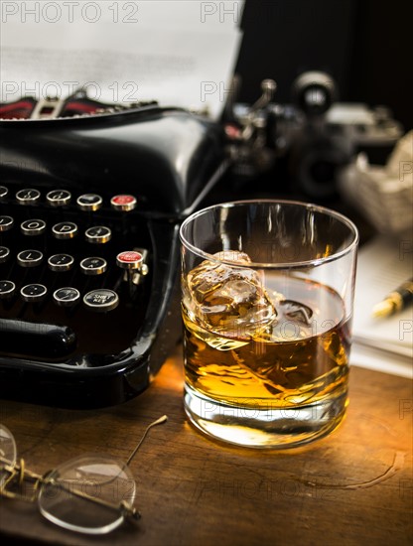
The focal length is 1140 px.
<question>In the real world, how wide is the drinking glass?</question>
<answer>Best guess: 3.1 inches.</answer>
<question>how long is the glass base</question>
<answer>Around 2.8 inches long.</answer>
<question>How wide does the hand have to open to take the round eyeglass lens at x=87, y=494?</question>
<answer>Around 1.7 inches across.</answer>
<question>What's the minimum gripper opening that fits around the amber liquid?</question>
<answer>3.1 inches, roughly.</answer>
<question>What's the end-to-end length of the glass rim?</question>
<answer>Around 3.4 inches, longest side.</answer>
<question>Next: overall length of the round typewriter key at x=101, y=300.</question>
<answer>Maybe 0.7 inches.</answer>
